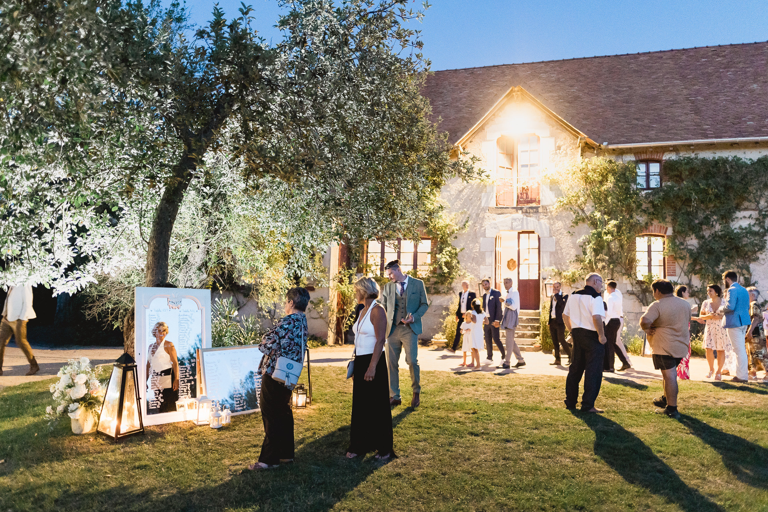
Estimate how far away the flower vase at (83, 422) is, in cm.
578.1
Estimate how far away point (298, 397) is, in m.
7.023
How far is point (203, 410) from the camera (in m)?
6.215
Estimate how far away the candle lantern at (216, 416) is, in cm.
615.2
